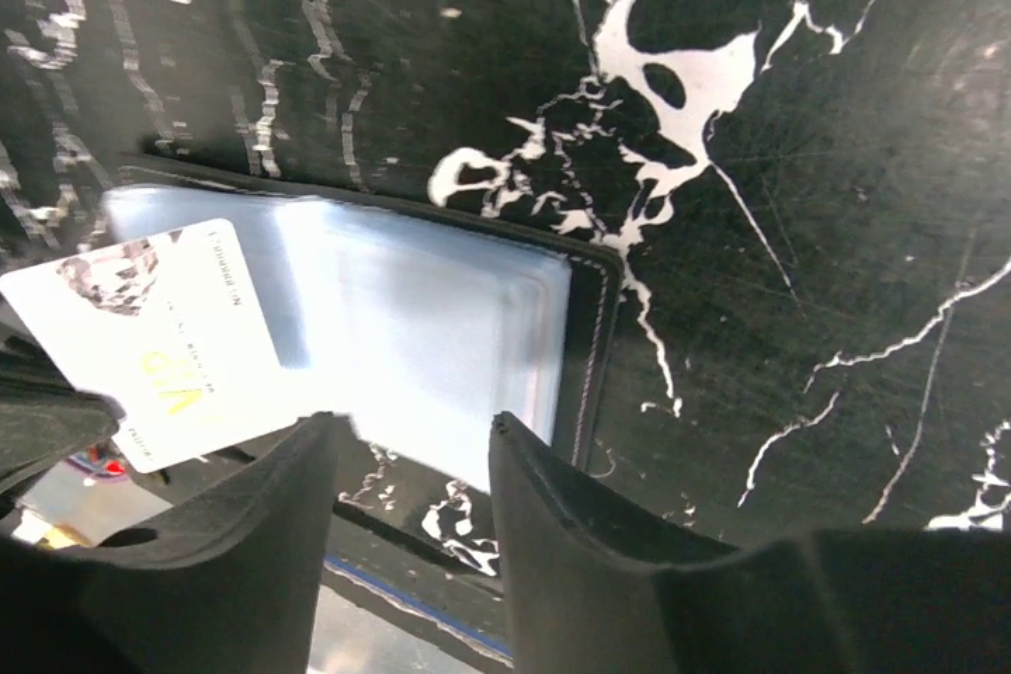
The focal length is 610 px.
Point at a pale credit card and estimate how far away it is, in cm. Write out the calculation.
Pixel: (142, 315)
Edges: (68, 380), (259, 306)
Size in pixels = √((259 − 68)² + (380 − 306)²) = 205 px
Actual size ≈ 5.5 cm
Depth = focal length × actual size / size in pixels = 610 × 5.5 / 205 = 16.4 cm
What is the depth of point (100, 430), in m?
0.173
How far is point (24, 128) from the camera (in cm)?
21.3
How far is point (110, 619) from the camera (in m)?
0.050
